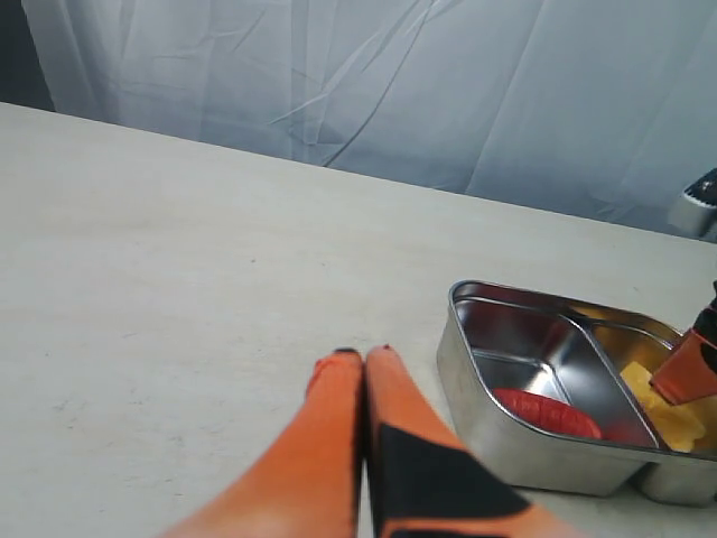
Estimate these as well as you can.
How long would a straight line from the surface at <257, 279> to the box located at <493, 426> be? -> Looks like 232 mm.
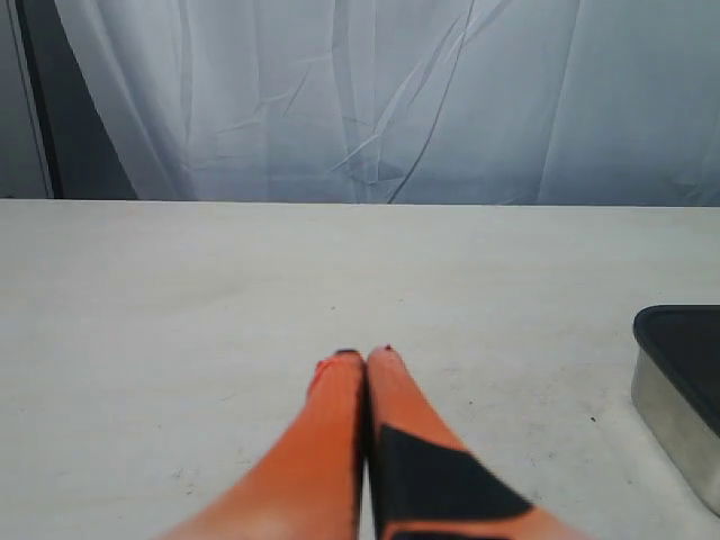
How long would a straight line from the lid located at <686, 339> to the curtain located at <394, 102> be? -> Looks like 485 mm.
